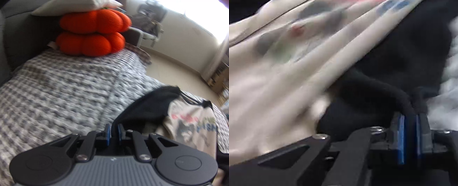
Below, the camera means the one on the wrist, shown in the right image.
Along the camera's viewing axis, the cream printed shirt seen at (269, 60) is 12.3 in out.
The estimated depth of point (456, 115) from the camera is 8.2 in.
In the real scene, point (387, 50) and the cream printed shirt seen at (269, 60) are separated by 6.1 in, point to point.
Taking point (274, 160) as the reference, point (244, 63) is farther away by 9.2 in.
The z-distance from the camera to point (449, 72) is 9.3 in.
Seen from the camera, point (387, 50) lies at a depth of 9.3 in.
